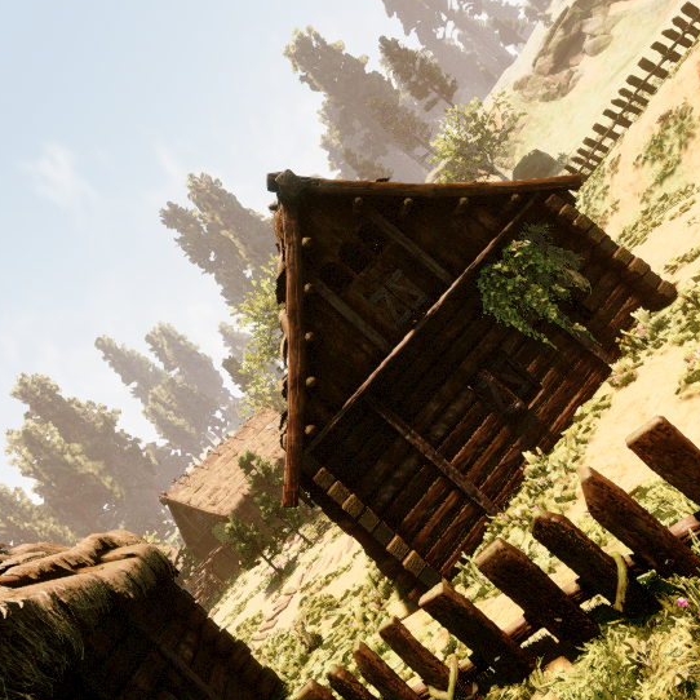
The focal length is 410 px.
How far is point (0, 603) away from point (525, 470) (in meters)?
7.88

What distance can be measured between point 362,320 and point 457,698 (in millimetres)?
6511

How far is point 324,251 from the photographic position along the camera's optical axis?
9.12 metres

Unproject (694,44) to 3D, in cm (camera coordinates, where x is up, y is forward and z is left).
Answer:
(1032, 1455, -1165)

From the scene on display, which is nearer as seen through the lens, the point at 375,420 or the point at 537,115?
the point at 375,420

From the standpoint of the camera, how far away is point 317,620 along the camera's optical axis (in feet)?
33.3

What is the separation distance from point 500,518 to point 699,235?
8708mm

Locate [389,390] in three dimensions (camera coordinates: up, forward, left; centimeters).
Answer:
(-83, 829, -79)

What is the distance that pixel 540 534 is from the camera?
105 inches

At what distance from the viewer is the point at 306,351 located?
864 cm

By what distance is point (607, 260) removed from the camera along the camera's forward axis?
30.1 feet

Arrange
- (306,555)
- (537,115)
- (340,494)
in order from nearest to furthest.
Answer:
(340,494)
(306,555)
(537,115)

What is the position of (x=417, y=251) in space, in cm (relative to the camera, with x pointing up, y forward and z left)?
(215, 917, -148)

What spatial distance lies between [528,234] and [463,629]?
27.1 ft

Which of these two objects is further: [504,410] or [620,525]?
[504,410]

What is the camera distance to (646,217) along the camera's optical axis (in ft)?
50.9

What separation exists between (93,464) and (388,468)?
87.9 meters

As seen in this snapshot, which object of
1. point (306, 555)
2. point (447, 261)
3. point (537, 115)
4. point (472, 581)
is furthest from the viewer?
point (537, 115)

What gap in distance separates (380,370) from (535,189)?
17.4 feet

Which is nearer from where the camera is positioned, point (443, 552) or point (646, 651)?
point (646, 651)

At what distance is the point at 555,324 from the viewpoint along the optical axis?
8.82 metres

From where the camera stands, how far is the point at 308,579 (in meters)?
15.1

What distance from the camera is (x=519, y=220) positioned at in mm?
9303
